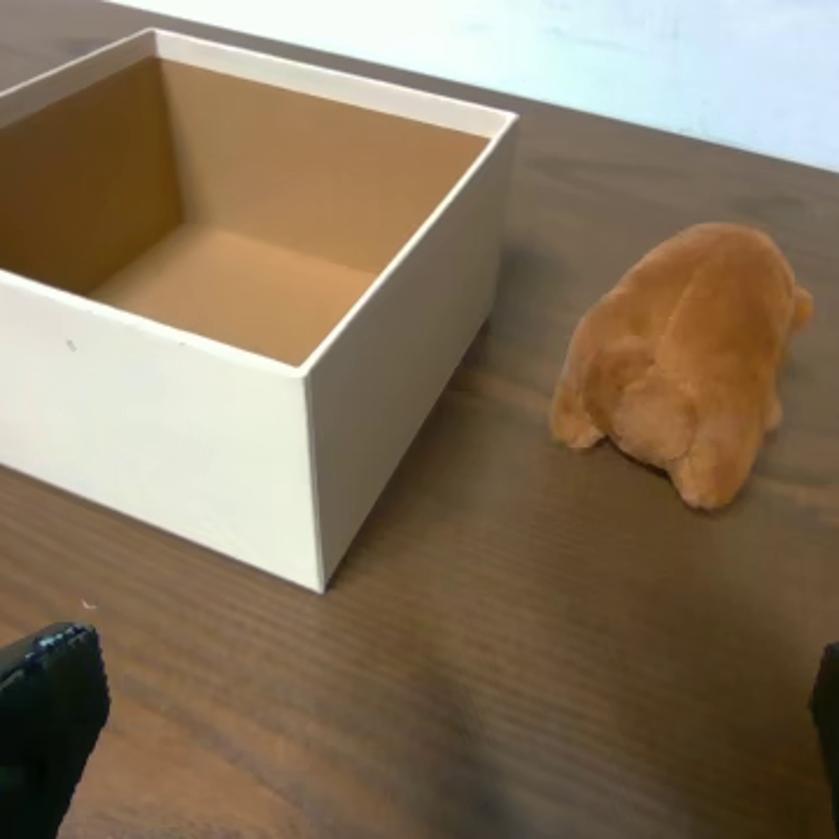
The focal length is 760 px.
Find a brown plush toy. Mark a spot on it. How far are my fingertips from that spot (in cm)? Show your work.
Where the fingertips would meet: at (450, 694), depth: about 9.5 cm
Brown plush toy: at (684, 334), depth: about 27.1 cm
Forward = object depth - fingertip depth = 27.1 - 9.5 = 17.6 cm
Right of the fingertips: about 8.3 cm
Down from the fingertips: about -6.4 cm
Straight-line distance = sqrt(forward^2 + right^2 + down^2) = sqrt(17.6^2 + 8.3^2 + (-6.4)^2) = 20.5 cm
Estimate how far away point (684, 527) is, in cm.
29.8
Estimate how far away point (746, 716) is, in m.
0.245
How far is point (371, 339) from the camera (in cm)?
23.1
